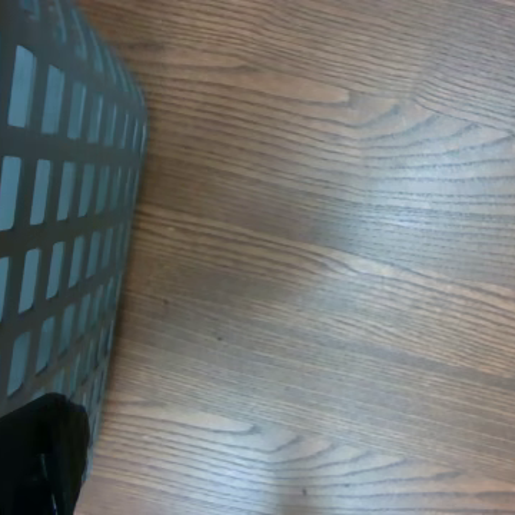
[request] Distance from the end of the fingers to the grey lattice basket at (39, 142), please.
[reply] About 147 mm from the grey lattice basket at (39, 142).
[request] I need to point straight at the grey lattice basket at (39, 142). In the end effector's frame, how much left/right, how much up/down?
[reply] The sideways and vertical offset from the gripper's axis to the grey lattice basket at (39, 142) is 98 mm left and 35 mm up.
